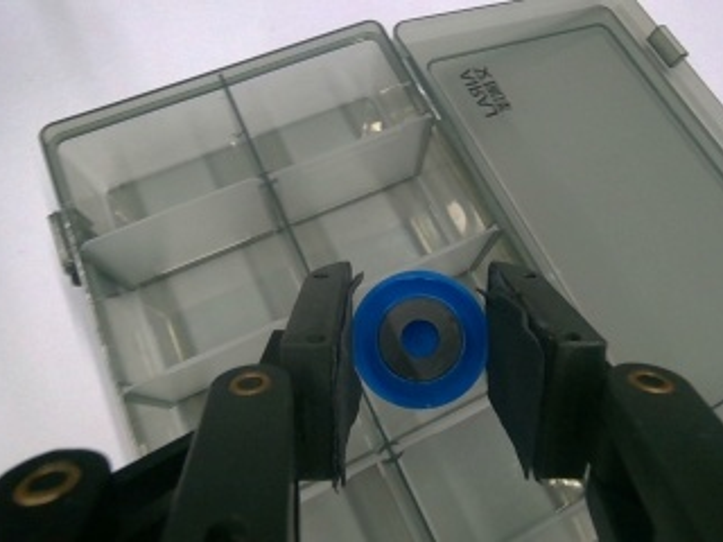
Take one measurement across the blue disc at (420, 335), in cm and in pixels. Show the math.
Real span: about 2.4 cm
Edge pixels: (420, 272), (420, 407)
Span in the image = 407 - 272 = 135 px
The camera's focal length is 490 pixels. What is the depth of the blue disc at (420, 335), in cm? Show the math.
Depth = focal length * real span / span in the image = 490 * 2.4 / 135 = 8.7 cm
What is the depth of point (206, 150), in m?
0.211
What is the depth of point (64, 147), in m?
0.172
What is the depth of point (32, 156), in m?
0.210
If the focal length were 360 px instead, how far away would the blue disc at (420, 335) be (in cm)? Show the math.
Depth = focal length * real span / span in the image = 360 * 2.4 / 135 = 6.4 cm
